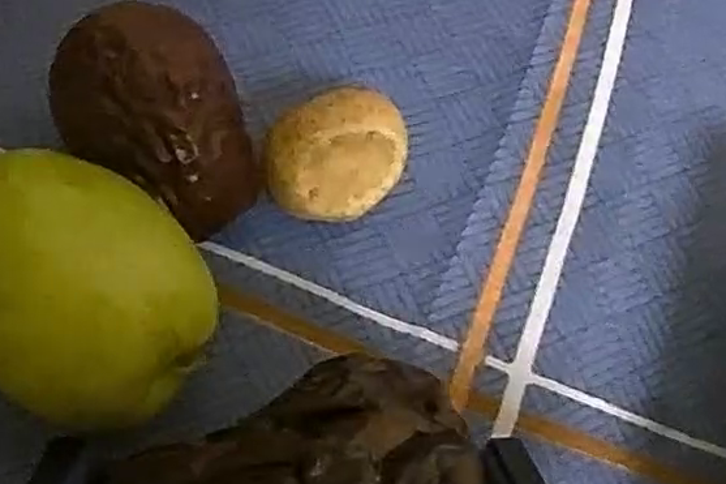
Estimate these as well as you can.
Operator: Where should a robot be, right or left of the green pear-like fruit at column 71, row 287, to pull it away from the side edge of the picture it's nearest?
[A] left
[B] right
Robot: [B]
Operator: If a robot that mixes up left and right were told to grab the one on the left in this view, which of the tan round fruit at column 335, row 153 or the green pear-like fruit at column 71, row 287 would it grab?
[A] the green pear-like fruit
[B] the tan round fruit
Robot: [B]
